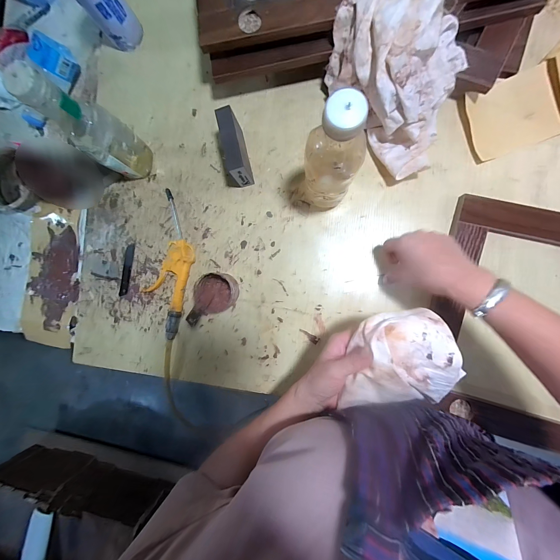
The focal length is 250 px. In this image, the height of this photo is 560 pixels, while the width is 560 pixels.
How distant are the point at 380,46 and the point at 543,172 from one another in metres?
0.320

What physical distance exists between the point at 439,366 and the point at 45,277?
682 millimetres

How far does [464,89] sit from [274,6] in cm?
30.2

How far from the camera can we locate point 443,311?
0.407m

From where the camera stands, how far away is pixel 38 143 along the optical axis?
0.498m

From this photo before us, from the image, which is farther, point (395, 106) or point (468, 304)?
point (395, 106)

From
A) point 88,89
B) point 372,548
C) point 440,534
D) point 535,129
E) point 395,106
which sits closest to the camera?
point 372,548

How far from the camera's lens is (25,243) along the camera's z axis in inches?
19.90

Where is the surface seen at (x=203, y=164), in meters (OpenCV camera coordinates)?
(-0.137, -0.207, 0.458)

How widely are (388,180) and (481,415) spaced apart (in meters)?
0.435

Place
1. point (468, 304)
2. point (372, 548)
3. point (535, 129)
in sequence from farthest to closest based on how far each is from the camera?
1. point (535, 129)
2. point (468, 304)
3. point (372, 548)

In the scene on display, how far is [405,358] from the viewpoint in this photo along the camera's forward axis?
280mm

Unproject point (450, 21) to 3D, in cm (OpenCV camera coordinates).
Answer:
(21.7, -33.1, 32.6)

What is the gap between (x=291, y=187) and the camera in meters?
0.445

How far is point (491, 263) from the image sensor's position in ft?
1.302

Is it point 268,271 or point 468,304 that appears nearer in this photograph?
point 468,304

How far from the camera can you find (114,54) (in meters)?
0.487

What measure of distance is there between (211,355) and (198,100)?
467 millimetres

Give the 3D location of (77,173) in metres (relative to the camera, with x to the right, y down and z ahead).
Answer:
(-0.387, -0.203, 0.487)

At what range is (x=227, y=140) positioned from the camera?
15.24 inches

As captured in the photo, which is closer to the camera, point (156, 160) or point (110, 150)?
point (110, 150)

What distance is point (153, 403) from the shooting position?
1.455 meters

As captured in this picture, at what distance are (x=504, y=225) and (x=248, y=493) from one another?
1.528 ft
